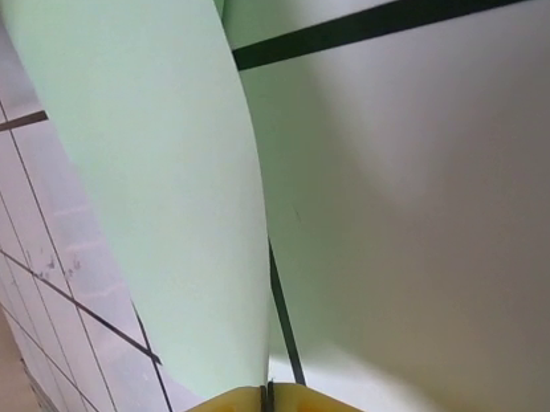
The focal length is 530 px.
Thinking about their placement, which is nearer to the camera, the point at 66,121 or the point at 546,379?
the point at 546,379

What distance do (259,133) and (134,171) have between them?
0.186ft

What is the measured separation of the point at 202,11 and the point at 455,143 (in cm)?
5.3

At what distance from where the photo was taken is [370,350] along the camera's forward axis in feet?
0.321

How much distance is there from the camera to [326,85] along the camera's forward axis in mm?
83

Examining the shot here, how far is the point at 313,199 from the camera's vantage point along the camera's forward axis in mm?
95

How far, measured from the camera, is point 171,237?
141mm

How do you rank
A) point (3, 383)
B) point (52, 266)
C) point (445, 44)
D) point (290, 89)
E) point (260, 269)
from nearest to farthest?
point (445, 44) → point (290, 89) → point (260, 269) → point (52, 266) → point (3, 383)

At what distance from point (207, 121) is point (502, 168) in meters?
0.061

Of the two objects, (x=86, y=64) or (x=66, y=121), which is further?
(x=66, y=121)

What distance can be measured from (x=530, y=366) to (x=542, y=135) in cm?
3.3

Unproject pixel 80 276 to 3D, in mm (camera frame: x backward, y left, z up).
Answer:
(-254, 96, -35)

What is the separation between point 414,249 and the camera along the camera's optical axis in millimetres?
81

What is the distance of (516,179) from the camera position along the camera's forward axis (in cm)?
6.5

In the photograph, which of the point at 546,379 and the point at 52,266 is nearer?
the point at 546,379

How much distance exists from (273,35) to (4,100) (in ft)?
0.676

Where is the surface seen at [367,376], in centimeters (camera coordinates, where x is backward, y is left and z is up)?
(-10.1, -1.8, -3.3)

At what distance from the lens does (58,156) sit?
0.688ft

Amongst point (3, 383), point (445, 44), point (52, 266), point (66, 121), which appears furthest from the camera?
point (3, 383)

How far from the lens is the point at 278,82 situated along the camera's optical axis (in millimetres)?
92

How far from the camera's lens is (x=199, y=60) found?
102 mm

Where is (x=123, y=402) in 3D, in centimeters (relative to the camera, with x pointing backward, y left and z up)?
(-28.2, 8.3, -10.8)

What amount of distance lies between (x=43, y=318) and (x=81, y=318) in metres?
0.140
